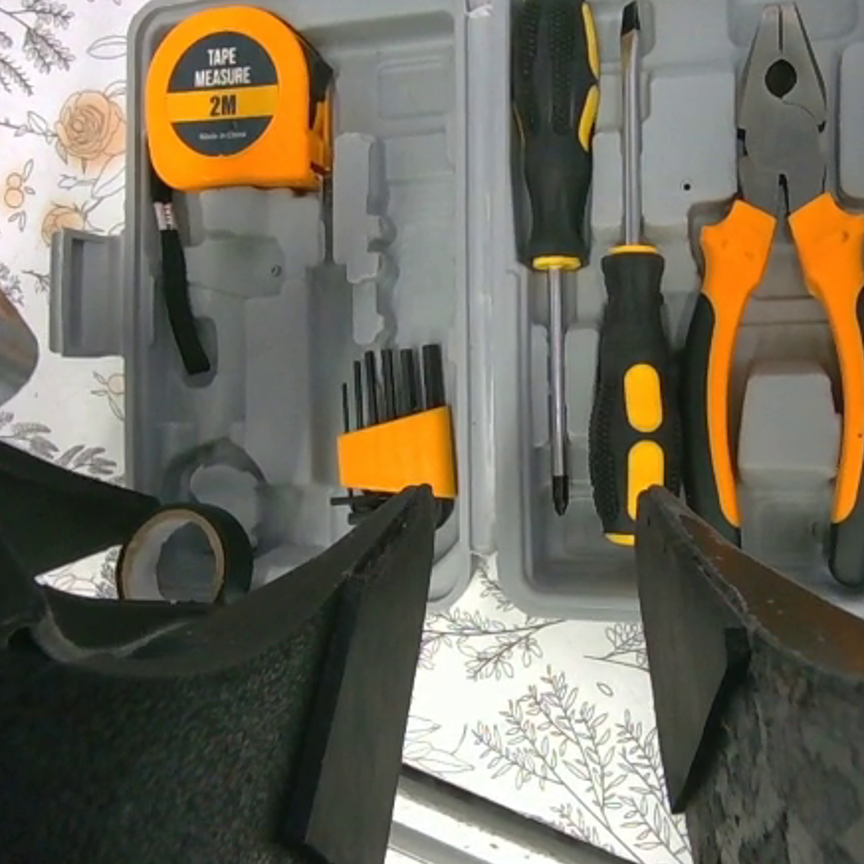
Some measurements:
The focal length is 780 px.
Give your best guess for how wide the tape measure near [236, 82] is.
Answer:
60 mm
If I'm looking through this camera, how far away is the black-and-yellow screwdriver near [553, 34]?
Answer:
222 mm
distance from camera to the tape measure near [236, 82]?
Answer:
247 mm
